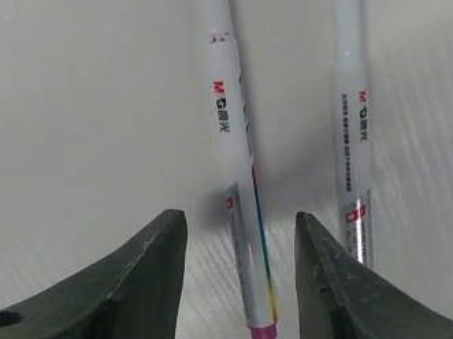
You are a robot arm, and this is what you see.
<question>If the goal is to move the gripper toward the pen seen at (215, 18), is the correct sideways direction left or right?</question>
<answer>left</answer>
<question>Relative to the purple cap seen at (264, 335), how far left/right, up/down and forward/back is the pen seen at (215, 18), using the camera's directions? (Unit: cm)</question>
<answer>left: 1.4 cm, up: 10.0 cm and back: 2.9 cm</answer>
